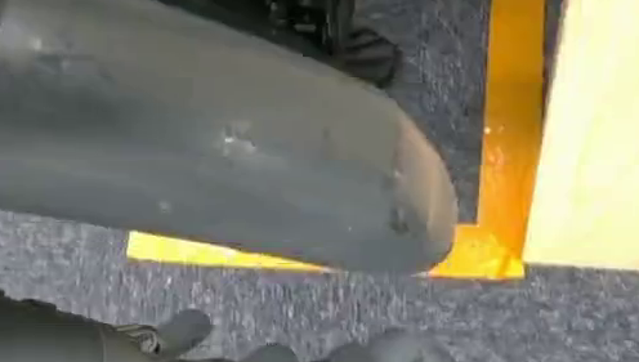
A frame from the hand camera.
Q1. is the camera less than 180 cm away from the spot at pixel (x=54, y=280)
(1) No
(2) Yes
A1. (2) Yes

Q2. please estimate depth for the spot at pixel (x=427, y=14)
(1) 161.5 cm
(2) 79.9 cm
A2. (2) 79.9 cm

Q3. Seen from the camera, which is farther off, the spot at pixel (x=470, y=195) or the spot at pixel (x=576, y=3)?
(1) the spot at pixel (x=470, y=195)
(2) the spot at pixel (x=576, y=3)
A3. (1) the spot at pixel (x=470, y=195)

Q4. Could you tell me how far apart the spot at pixel (x=241, y=308) and the spot at pixel (x=470, y=195) really are?
(1) 52.8 cm
(2) 21.9 cm
(3) 14.1 cm
(4) 34.0 cm
A4. (4) 34.0 cm

Q5. Estimate the distance that separates the spot at pixel (x=500, y=217) and the spot at pixel (x=427, y=14).
(1) 66.0 cm
(2) 30.2 cm
A5. (2) 30.2 cm

Q6. How far is the spot at pixel (x=500, y=217) from me, looking through this camera?
(1) 19.4 cm
(2) 132.2 cm
(3) 69.8 cm
(4) 36.8 cm
A6. (3) 69.8 cm

